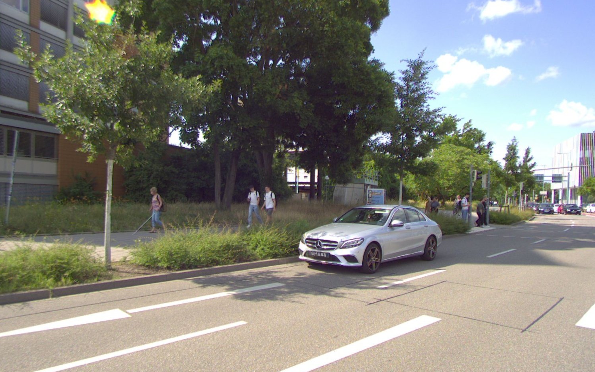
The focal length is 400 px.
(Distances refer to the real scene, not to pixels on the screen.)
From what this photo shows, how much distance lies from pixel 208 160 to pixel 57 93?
25720 millimetres

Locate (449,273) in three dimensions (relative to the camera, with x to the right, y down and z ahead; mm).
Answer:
(3234, 1803, 8667)

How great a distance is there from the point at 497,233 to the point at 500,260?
9.96 meters

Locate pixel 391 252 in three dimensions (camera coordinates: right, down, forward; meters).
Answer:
(2.13, 1.48, 9.16)

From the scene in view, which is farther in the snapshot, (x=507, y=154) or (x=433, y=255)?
(x=507, y=154)

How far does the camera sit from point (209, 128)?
18.1 meters

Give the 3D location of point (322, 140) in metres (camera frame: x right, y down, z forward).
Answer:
(1.28, -2.31, 21.38)

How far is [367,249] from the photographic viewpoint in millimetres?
8415

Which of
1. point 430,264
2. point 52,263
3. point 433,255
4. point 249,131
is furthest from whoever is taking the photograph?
point 249,131

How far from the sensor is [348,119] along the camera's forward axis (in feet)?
70.5

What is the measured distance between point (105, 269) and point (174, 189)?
20.8 meters

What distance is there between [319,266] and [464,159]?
154 ft

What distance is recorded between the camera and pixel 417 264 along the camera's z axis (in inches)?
387

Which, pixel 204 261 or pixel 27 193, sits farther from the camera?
pixel 27 193

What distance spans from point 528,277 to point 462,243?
21.6 ft

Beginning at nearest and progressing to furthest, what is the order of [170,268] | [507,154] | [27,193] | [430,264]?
[170,268], [430,264], [27,193], [507,154]

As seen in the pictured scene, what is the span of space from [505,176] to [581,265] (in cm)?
2170

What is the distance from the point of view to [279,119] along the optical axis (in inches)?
806

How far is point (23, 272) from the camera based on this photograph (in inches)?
233

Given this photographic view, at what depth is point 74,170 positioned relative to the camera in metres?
23.1

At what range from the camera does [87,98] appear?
21.0 feet

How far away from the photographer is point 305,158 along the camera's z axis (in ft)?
72.5

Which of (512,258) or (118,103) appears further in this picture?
(512,258)
